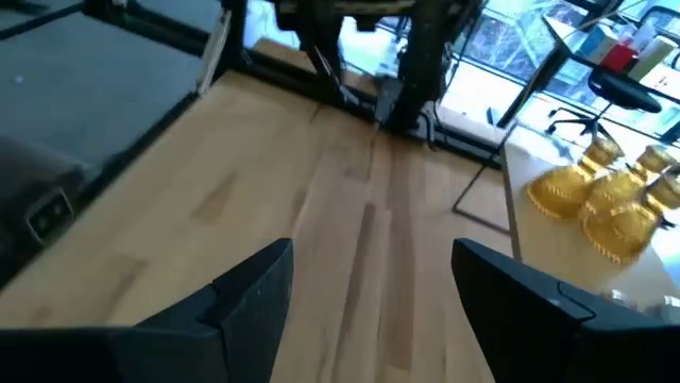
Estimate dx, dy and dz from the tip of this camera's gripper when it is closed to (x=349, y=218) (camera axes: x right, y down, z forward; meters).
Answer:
(-0.007, 0.021, 0.388)

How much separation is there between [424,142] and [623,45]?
1.942 m

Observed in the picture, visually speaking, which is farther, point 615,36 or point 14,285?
point 615,36

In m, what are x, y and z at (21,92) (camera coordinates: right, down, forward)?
(-1.476, -0.451, 1.540)

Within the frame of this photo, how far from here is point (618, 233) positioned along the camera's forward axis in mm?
374

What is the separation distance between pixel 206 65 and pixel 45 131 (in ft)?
4.355

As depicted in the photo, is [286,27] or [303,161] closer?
[303,161]

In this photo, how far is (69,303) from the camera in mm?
318

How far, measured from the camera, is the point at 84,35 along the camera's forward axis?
1971 millimetres

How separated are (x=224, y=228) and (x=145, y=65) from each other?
1.970 meters

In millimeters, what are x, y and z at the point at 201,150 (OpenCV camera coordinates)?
(-213, -60, 501)

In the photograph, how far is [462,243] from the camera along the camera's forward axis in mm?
100

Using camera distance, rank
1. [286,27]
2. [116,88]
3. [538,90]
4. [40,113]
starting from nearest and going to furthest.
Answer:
[286,27], [40,113], [116,88], [538,90]

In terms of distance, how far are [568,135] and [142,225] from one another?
359.3 cm

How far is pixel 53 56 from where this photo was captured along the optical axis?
69.50 inches

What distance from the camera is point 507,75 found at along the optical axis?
3124 millimetres

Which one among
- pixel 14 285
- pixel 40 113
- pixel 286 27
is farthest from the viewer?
pixel 40 113

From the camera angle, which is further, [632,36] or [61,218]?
[632,36]

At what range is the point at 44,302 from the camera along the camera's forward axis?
1.025 feet

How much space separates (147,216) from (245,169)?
0.146 meters

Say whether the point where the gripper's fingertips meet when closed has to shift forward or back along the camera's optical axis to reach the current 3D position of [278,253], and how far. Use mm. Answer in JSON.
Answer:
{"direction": "back", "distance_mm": 18}

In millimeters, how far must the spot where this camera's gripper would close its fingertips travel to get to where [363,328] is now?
314

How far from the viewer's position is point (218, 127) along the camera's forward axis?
545mm

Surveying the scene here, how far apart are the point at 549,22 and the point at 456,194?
7.929ft

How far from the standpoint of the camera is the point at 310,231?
462mm

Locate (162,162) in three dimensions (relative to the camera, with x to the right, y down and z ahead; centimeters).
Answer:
(-25.2, -4.0, 46.5)

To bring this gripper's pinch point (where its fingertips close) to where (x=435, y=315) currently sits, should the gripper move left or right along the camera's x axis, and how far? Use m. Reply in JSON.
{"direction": "right", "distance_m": 0.101}
